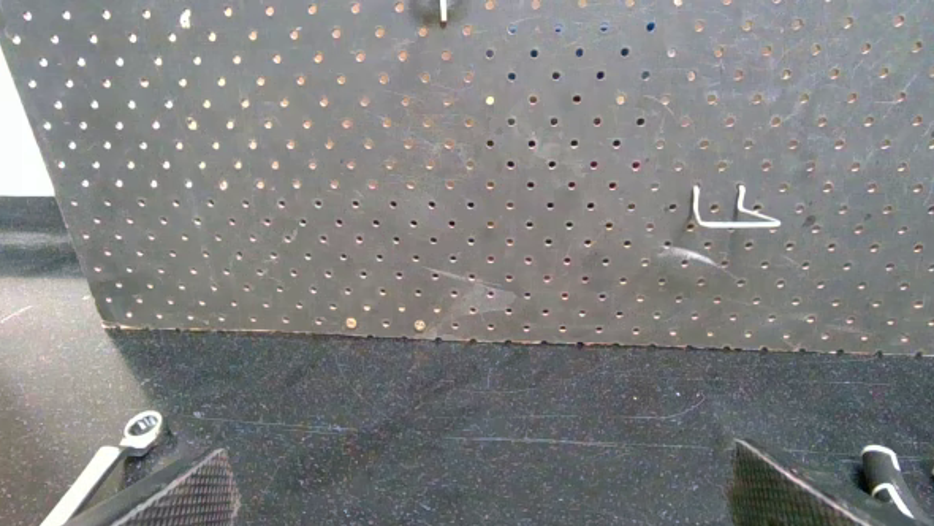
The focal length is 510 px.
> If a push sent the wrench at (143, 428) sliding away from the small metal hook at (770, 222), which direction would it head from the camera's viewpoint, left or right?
Left.
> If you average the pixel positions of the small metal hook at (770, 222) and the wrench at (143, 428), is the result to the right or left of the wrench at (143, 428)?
Right.
